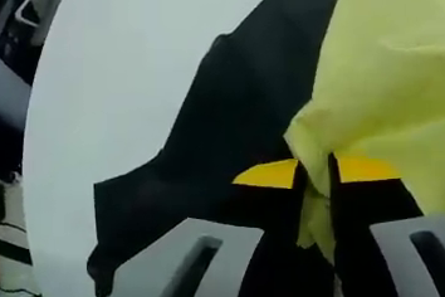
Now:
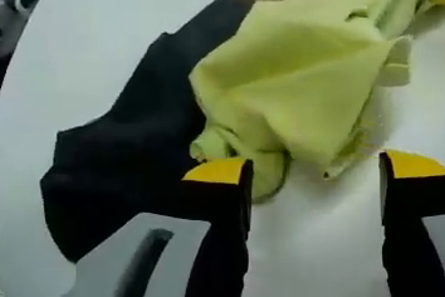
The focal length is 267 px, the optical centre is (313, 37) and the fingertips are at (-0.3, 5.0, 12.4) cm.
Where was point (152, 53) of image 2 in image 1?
[209, 67]
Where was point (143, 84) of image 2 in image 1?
[204, 120]
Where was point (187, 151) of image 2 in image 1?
[295, 239]
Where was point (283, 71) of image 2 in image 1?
[417, 119]
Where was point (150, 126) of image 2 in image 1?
[220, 188]
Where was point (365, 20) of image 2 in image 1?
out of view
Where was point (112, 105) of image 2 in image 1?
[162, 147]
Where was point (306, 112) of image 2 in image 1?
out of view
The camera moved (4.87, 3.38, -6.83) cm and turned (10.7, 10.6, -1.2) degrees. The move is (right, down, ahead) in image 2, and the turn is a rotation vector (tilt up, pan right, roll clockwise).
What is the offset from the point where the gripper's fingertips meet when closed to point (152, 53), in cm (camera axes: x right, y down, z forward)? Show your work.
Same point in image 1: (209, 67)
Lens distortion: significant, but it mostly cancels in the depth
Corrected for the turn = (209, 67) rotated by (-10.7, -10.6, 1.2) degrees = (140, 122)
Shift in y = 122 - 53 = 69 px
Pixels from centre = 122 - 37 = 85 px
Depth = (focal length × move down - pixels from centre × move ahead) / shift = (267 × 3.38 - 85 × (-6.83)) / 69 = (902.46 - (-580.55)) / 69 = 1483.01 / 69 = 21.5 cm
Right of the camera ≈ -14.9 cm
Down from the camera ≈ 1.5 cm
Offset = (right, down, depth) - fingertips = (-14.9, 1.5, 21.5) - (-0.3, 5.0, 12.4) = (-14.6, -3.5, 9.1) cm
Would closing now pinch that exact spot? no
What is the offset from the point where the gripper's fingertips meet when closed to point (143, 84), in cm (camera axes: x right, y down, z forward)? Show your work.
Same point in image 1: (204, 120)
Lens distortion: significant, but it mostly cancels in the depth
Corrected for the turn = (204, 120) rotated by (-10.7, -10.6, 1.2) degrees = (125, 188)
Shift in y = 188 - 84 = 104 px
Pixels from centre = 188 - 37 = 151 px
Depth = (focal length × move down - pixels from centre × move ahead) / shift = (267 × 3.38 - 151 × (-6.83)) / 104 = (902.46 - (-1031.33)) / 104 = 1933.79 / 104 = 18.6 cm
Right of the camera ≈ -14.0 cm
Down from the camera ≈ 3.9 cm
Offset = (right, down, depth) - fingertips = (-14.0, 3.9, 18.6) - (-0.3, 5.0, 12.4) = (-13.7, -1.1, 6.2) cm
Would closing now pinch that exact spot? no
